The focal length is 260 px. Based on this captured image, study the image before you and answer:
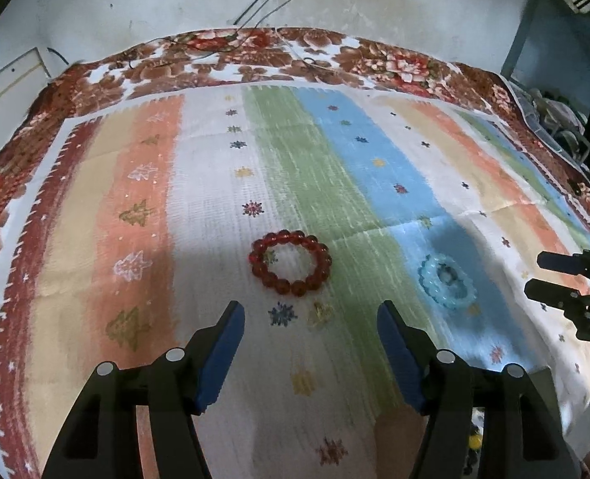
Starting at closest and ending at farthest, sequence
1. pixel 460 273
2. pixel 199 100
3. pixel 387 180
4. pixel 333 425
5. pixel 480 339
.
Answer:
pixel 333 425 → pixel 480 339 → pixel 460 273 → pixel 387 180 → pixel 199 100

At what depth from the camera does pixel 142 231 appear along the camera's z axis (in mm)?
235

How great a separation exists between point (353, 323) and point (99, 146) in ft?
1.511

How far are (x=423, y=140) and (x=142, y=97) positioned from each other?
594mm

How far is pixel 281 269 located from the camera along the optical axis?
22.8 cm

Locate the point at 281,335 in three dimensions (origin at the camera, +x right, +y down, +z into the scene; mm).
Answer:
(-11, 75, 190)

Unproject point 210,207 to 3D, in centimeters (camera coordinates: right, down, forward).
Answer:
(-9.0, -3.4, 26.2)

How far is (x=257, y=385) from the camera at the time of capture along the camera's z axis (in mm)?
163

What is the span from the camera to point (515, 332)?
0.652 feet

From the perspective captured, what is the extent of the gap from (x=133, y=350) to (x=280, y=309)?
0.129 metres

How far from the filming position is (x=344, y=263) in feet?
0.781

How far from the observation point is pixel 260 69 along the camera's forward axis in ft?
1.817

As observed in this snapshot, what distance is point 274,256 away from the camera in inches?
9.27

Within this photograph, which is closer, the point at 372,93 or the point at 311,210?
the point at 311,210

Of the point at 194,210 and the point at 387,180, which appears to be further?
the point at 387,180

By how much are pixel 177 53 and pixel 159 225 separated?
2.217 feet

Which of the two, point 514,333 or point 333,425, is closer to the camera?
point 333,425

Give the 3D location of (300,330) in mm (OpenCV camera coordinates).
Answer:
(4, 72, 194)

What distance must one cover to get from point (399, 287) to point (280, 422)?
160 mm

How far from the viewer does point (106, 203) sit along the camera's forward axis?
0.824 feet

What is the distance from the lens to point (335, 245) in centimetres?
25.0

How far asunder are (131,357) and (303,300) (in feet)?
0.505

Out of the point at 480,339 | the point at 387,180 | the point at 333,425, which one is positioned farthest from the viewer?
the point at 387,180
